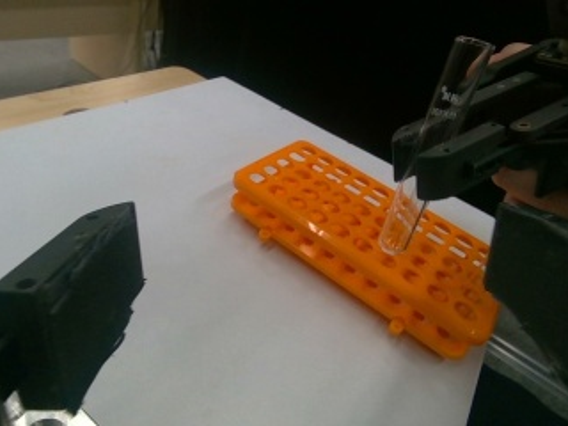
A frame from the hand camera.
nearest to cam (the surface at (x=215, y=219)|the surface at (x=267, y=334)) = surface at (x=267, y=334)
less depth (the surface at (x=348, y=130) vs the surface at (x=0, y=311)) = surface at (x=0, y=311)
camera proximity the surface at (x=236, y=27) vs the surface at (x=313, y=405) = surface at (x=313, y=405)
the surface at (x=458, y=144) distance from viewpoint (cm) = 16.1
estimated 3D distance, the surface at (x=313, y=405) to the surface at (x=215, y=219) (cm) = 19.0
